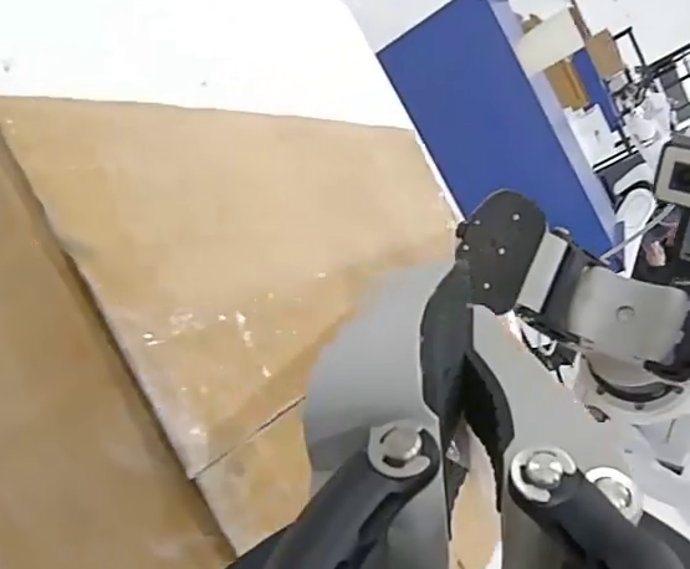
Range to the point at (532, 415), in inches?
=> 3.6 in.
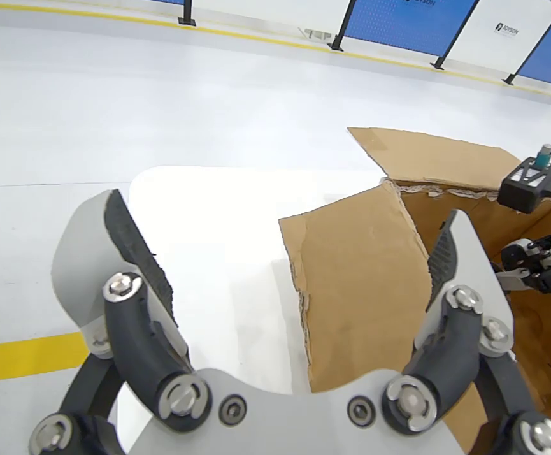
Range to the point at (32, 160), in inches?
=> 47.9 in.
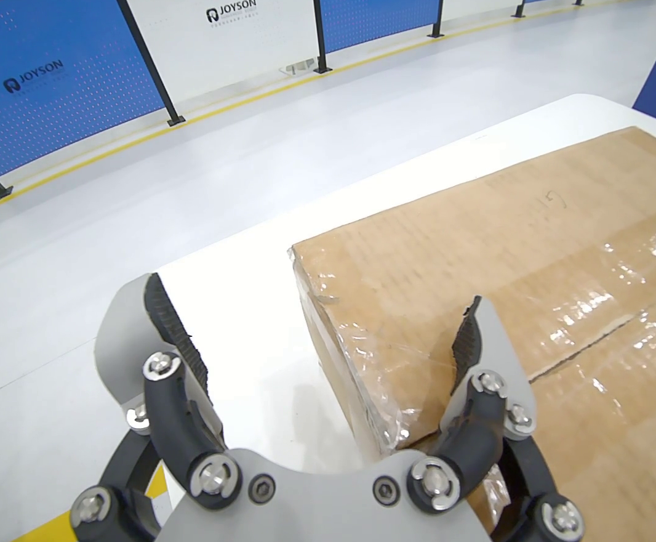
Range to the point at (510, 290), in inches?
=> 5.3 in.
